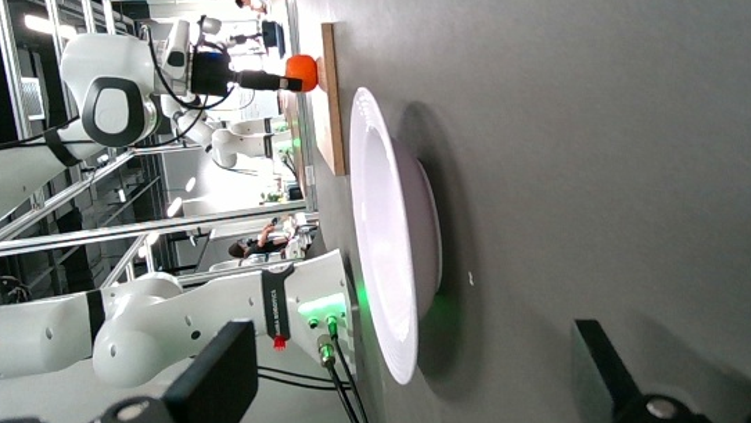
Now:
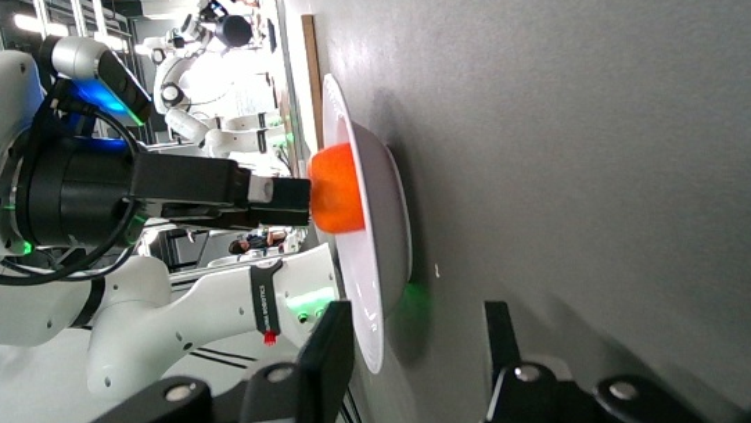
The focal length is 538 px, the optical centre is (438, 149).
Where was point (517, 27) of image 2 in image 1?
[578, 45]
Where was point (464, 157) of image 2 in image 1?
[510, 168]
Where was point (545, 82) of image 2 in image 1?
[608, 99]
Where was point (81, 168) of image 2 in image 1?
moved
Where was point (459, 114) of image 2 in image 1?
[505, 126]
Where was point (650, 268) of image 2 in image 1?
[720, 279]
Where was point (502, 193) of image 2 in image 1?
[552, 204]
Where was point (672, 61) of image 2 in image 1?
out of view
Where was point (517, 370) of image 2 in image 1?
on the gripper
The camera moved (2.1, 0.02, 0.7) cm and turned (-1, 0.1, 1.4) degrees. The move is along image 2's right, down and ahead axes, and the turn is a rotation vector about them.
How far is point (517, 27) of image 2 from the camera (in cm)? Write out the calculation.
In image 1: (578, 45)
Lens distortion: small
Without the rotation = (578, 45) rotated by (1, -0.1, -1.4) degrees = (575, 32)
Parallax in x = 575 − 517 = 58 px
Pixels from centre = 575 − 438 = 137 px
Depth = (focal length × move right − pixels from centre × move ahead) / parallax = (538 × 2.1 − 137 × 0.7) / 58 = (1129.8 − 95.9) / 58 = 1033.9 / 58 = 17.8 cm
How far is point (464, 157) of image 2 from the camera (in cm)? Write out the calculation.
In image 1: (510, 168)
Lens distortion: small
Without the rotation = (510, 168) rotated by (1, -0.1, -1.4) degrees = (509, 157)
Parallax in x = 509 − 464 = 45 px
Pixels from centre = 509 − 438 = 71 px
Depth = (focal length × move right − pixels from centre × move ahead) / parallax = (538 × 2.1 − 71 × 0.7) / 45 = (1129.8 − 49.7) / 45 = 1080.1 / 45 = 24.0 cm
